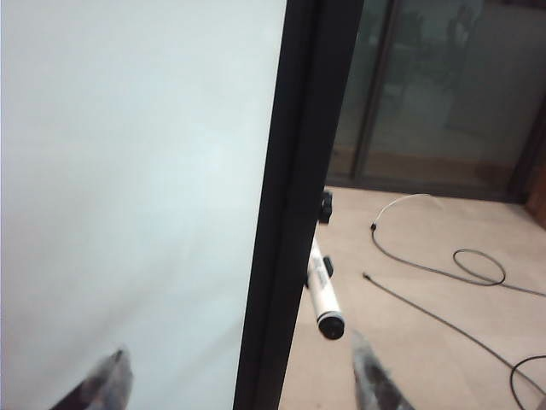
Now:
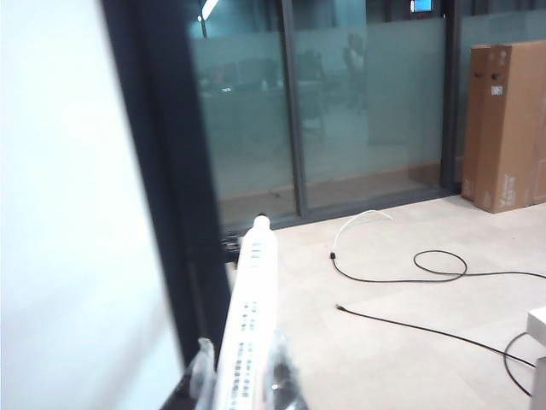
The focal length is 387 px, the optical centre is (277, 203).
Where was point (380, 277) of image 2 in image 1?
[413, 260]
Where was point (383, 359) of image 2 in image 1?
[393, 335]
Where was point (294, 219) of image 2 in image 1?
[346, 181]
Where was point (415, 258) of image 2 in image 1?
[455, 254]
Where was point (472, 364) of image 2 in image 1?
[478, 366]
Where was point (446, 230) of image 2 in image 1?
[496, 235]
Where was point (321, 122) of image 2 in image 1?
[402, 91]
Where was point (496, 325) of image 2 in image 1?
[515, 340]
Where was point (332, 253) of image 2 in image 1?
[373, 224]
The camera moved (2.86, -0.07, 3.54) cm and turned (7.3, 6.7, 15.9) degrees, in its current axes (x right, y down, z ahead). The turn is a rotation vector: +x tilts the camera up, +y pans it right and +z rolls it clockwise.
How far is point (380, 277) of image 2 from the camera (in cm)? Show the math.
Same point in image 1: (413, 260)
Lens distortion: small
Without the rotation = (413, 260) rotated by (-7.3, -6.7, -15.9) degrees = (384, 275)
Disparity in x = 384 - 380 = 4 px, too small to triangulate
Depth by eye ≈ 188.8 cm
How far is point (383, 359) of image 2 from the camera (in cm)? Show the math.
Same point in image 1: (393, 335)
Lens distortion: small
Without the rotation = (393, 335) rotated by (-7.3, -6.7, -15.9) degrees = (388, 355)
Disparity in x = 388 - 383 = 5 px, too small to triangulate
Depth by eye ≈ 136.7 cm
